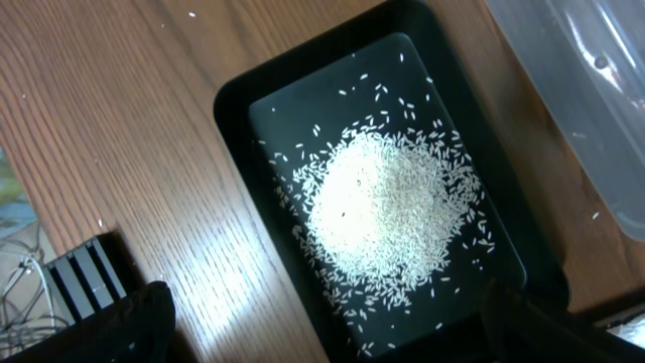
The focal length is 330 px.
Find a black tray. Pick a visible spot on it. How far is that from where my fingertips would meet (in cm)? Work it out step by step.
Where the fingertips would meet: pixel (322, 298), depth ≈ 9.5 cm
Black tray: pixel (280, 99), depth ≈ 28.7 cm
Forward = object depth - fingertip depth = 28.7 - 9.5 = 19.2 cm
Right of the fingertips ≈ -3.8 cm
Down from the fingertips ≈ -10.6 cm
Straight-line distance = √(forward² + right² + down²) = √(19.2² + (-3.8)² + (-10.6)²) = 22.3 cm
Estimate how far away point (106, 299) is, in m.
0.281
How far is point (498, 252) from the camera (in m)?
0.277
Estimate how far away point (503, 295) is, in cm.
8.2
